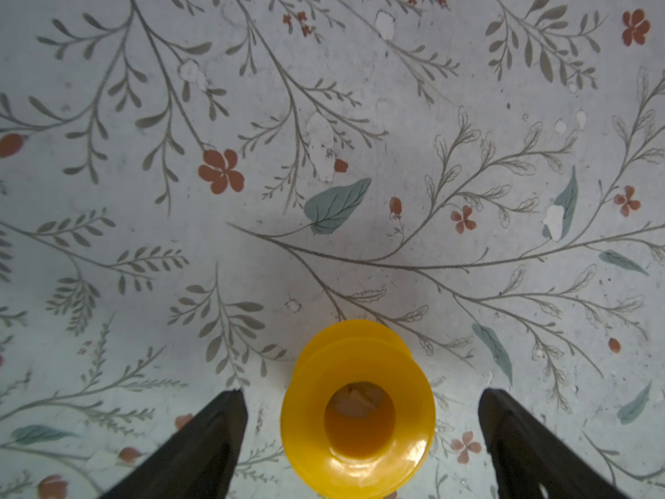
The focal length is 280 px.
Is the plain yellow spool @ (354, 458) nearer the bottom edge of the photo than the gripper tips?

Yes

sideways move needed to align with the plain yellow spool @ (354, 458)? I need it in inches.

Left 0.2 inches

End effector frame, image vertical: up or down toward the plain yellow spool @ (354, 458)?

Down

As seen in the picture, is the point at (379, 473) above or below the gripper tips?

Below

